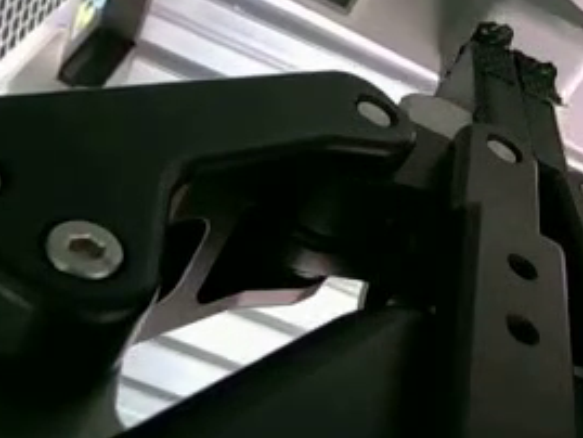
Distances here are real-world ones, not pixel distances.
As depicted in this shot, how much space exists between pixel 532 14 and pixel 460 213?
10.0cm

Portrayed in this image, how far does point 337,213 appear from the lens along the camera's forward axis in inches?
4.28

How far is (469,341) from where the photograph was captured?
0.254 ft

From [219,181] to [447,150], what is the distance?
3.8 cm

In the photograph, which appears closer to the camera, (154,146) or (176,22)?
(154,146)

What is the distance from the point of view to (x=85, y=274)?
7.4 centimetres

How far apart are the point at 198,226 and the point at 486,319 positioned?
0.04 m

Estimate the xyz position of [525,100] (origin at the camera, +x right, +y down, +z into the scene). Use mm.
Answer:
(39, -20, 141)

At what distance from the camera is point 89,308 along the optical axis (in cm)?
7.2

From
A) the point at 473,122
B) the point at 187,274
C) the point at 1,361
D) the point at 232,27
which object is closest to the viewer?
the point at 1,361

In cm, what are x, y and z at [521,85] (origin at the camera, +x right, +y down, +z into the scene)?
(4.0, -2.3, 14.5)

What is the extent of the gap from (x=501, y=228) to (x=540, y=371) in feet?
0.07

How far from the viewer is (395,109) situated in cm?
11.5

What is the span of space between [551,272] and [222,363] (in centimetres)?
39.6

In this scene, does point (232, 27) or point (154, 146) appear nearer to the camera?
point (154, 146)

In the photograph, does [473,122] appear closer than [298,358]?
No

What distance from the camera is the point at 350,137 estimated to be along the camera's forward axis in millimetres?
105

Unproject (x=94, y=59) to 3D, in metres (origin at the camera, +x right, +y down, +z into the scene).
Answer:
(-0.073, -0.060, 0.333)

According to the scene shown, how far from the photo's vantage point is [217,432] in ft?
0.23

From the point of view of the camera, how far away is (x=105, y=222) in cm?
8.0

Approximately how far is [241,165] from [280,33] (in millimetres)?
269

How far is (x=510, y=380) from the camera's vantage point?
2.94 inches

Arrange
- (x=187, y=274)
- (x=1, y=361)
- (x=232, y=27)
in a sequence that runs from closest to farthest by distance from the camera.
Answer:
(x=1, y=361)
(x=187, y=274)
(x=232, y=27)
